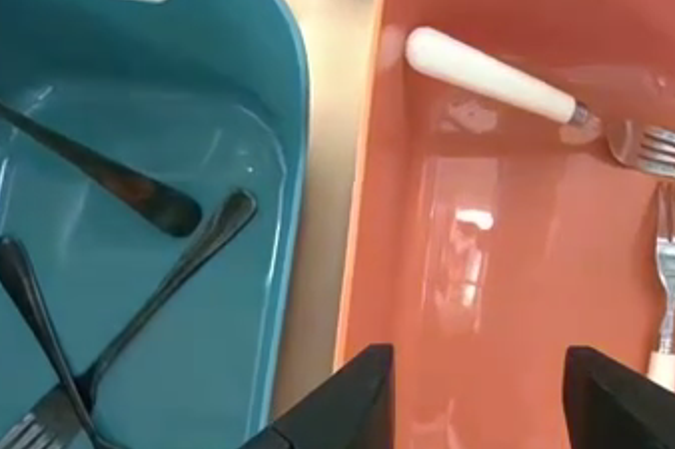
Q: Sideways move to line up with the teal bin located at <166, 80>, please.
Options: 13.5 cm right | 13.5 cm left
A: 13.5 cm left
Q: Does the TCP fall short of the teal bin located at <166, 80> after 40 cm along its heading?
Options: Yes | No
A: No
